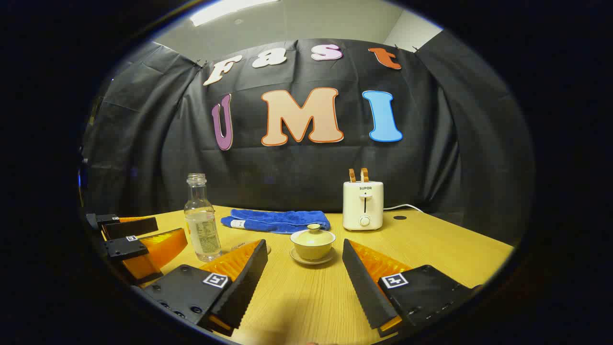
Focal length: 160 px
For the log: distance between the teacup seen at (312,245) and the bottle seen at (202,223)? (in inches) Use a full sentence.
Measured in 3D, the distance from the teacup seen at (312,245) to the bottle seen at (202,223) is 8.1 inches.
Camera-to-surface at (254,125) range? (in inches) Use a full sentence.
The depth at the surface at (254,125) is 27.0 inches.
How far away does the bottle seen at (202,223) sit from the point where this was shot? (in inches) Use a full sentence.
In this image, the depth of the bottle seen at (202,223) is roughly 8.4 inches.
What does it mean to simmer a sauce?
Cook it gently just below boiling.
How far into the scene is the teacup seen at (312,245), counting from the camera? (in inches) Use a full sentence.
The distance from the camera to the teacup seen at (312,245) is 9.8 inches.
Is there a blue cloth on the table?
Yes, a blue cloth is lying towards the back of the table.
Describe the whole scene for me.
A wide-angle view shows a light wooden table with a clear bottle, a blue cloth, a lidded cup on a saucer and a white toaster. Black and orange gripper fingers reach in from the near edge, with more of them at the left. Behind the table hangs a black curtain with colorful letters on it.
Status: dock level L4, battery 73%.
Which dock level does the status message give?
L4
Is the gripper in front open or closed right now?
The gripper is open, with its two fingers spread well apart.
